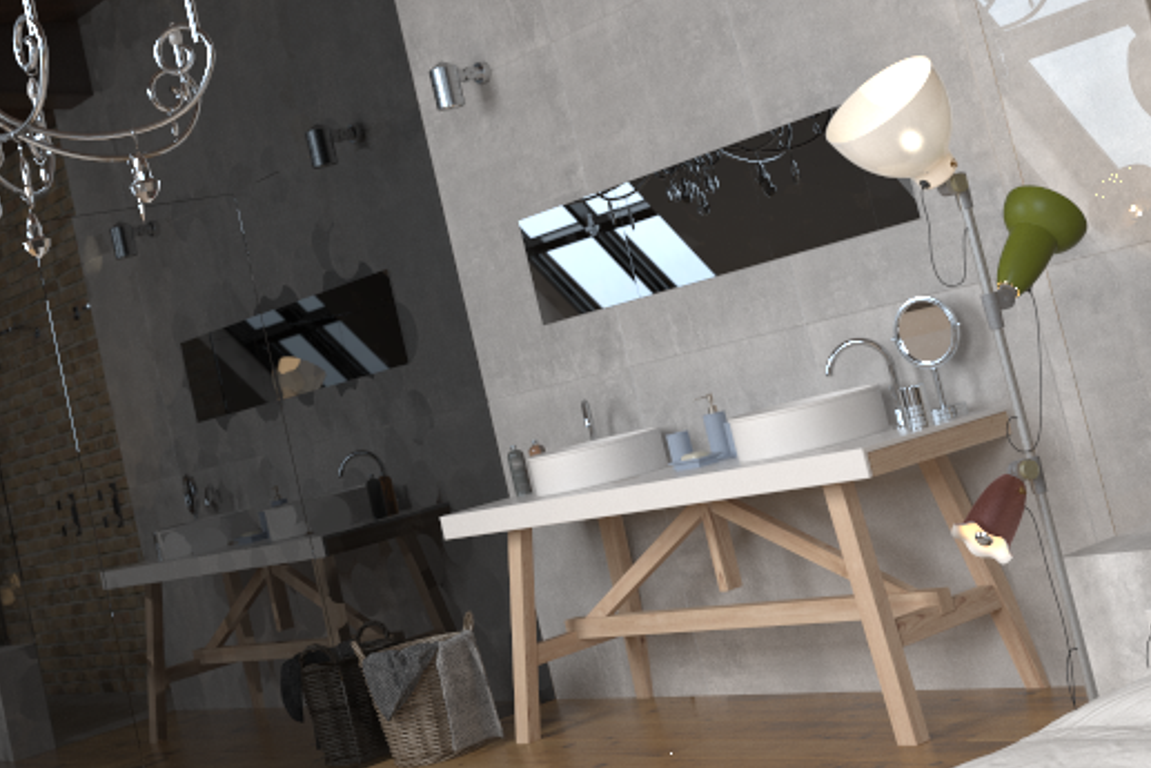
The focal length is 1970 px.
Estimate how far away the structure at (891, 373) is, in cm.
554.0
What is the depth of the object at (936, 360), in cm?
538.8
